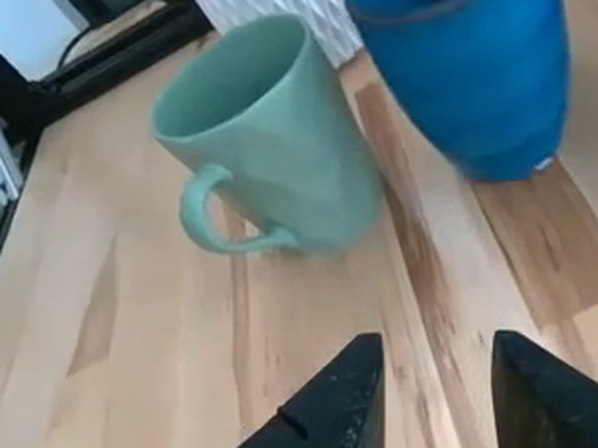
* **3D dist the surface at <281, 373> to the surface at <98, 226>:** 24.2cm
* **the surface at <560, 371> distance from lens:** 8.4cm
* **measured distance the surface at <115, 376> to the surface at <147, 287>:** 6.1cm
